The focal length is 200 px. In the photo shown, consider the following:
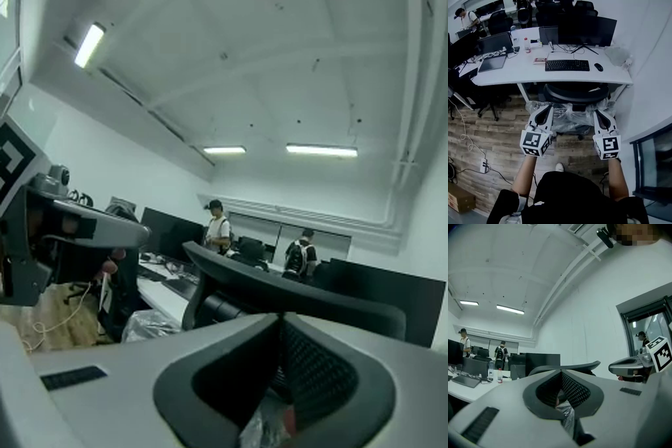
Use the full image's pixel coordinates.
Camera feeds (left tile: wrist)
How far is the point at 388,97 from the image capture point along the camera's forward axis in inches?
67.67

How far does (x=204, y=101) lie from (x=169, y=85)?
77.3 cm

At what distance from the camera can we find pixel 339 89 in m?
2.057

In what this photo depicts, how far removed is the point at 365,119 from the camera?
7.572 ft

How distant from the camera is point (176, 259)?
6.767 feet

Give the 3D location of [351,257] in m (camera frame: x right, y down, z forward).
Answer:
(2.608, 0.736, 3.504)

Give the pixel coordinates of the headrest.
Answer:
(299,299)

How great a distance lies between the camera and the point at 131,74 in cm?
346.2

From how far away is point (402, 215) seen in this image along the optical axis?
269.7 centimetres

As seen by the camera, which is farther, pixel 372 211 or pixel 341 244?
pixel 341 244

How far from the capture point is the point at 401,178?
7.921ft

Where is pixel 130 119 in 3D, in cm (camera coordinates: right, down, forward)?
(-223.1, -228.2, 426.4)

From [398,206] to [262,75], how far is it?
337.4 centimetres

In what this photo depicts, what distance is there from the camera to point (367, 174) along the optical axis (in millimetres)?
3161

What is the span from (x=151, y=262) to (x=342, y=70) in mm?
3015

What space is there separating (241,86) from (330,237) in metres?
3.509

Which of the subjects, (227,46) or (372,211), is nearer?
(227,46)

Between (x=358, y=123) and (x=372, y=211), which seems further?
(x=372, y=211)
